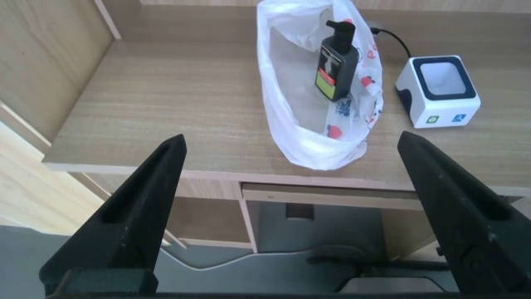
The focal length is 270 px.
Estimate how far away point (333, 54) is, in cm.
42.8
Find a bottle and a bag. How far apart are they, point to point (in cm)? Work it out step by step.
Bottle: pixel (338, 56), depth ≈ 42.1 cm
Bag: pixel (338, 127), depth ≈ 45.1 cm
Gap in the image plane ≈ 10.6 cm
Depth gap = 45.1 − 42.1 = 3.0 cm
Straight-line distance = √(gap in the image plane² + depth gap²) = √(10.6² + 3.0²) = 11.0 cm
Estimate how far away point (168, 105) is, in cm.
48.9
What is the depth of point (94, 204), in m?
0.666
